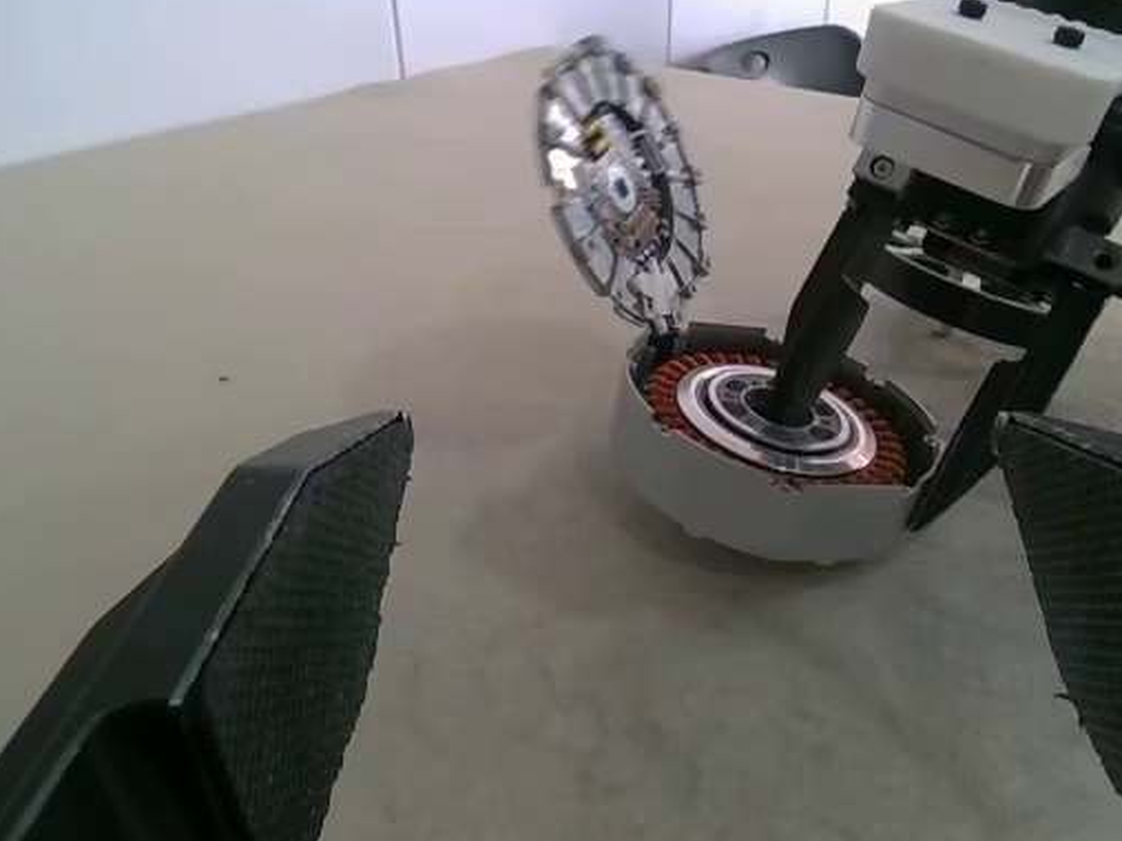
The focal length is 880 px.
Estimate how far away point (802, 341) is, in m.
0.232
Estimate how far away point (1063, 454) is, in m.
0.088
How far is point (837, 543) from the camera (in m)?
0.217
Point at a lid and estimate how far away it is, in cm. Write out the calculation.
Position in the image: (629, 217)
Edges: (567, 51), (675, 327)
Apparent span = sqrt((675 - 567)**2 + (327 - 51)**2) = 296 px
True span ~ 8.4 cm
Distance = focal length * true span / apparent span = 880 * 8.4 / 296 = 25.0 cm
